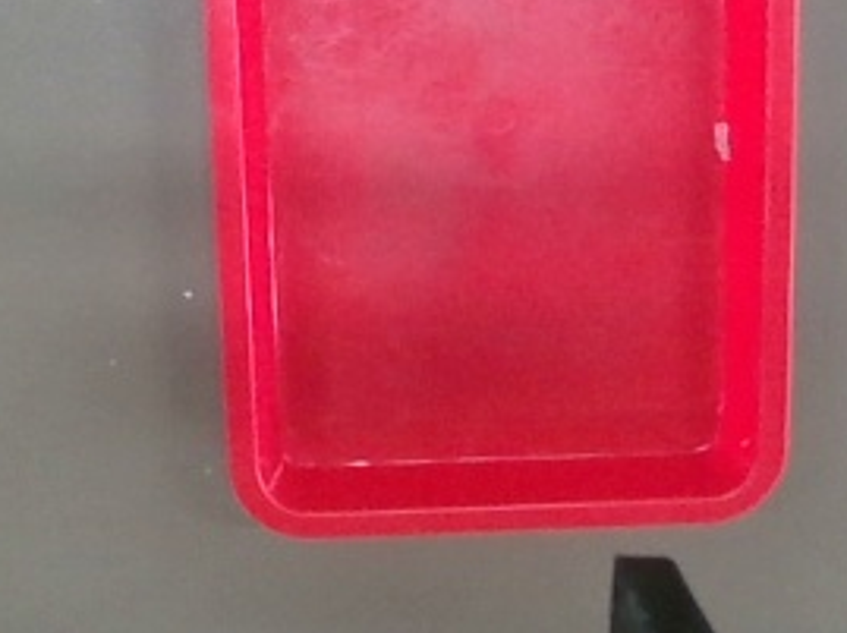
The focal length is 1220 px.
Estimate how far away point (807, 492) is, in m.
0.61
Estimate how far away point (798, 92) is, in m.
0.58
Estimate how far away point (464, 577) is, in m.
0.62
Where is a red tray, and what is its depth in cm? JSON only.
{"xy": [508, 36], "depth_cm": 57.6}
